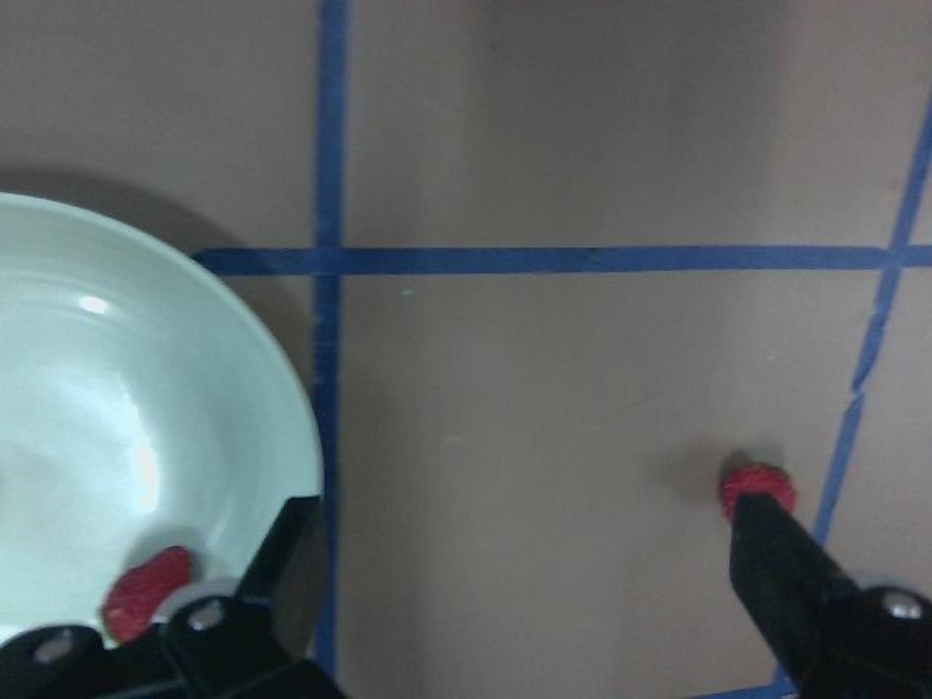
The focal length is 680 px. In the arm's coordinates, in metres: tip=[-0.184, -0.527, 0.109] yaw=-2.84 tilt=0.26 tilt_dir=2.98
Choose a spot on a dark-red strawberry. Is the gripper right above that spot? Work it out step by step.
Dark-red strawberry: pixel (134, 597)
Where the gripper would land: (446, 360)
Gap right in the picture ~ -0.117 m
Gap up in the picture ~ -0.066 m
Picture right, in the arm's axes = (cos(yaw), sin(yaw)) = (cos(-2.84), sin(-2.84)) = (-0.955, -0.297)
Picture up, in the arm's axes = (-sin(yaw), cos(yaw)) = (0.297, -0.955)
Move = gap right * picture right + gap up * picture up = -0.117 * (-0.955, -0.297) + (-0.066) * (0.297, -0.955) = (0.092, 0.098) m
Target = tip + move = (-0.184, -0.527) + (0.092, 0.098) = (-0.092, -0.429) m
Distance to move = sqrt(0.092**2 + 0.098**2) = 0.134 m
Lined up (within 0.02 m)? 0.134 >= 0.02, so no
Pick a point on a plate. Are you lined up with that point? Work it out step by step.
Plate: pixel (156, 421)
Where the gripper would land: (446, 360)
Gap right in the picture ~ -0.105 m
Gap up in the picture ~ -0.010 m
Picture right, in the arm's axes = (cos(yaw), sin(yaw)) = (cos(-2.84), sin(-2.84)) = (-0.955, -0.297)
Picture up, in the arm's axes = (-sin(yaw), cos(yaw)) = (0.297, -0.955)
Move = gap right * picture right + gap up * picture up = -0.105 * (-0.955, -0.297) + (-0.010) * (0.297, -0.955) = (0.097, 0.041) m
Target = tip + move = (-0.184, -0.527) + (0.097, 0.041) = (-0.087, -0.486) m
Distance to move = sqrt(0.097**2 + 0.041**2) = 0.105 m
Lined up (within 0.02 m)? 0.105 >= 0.02, so no
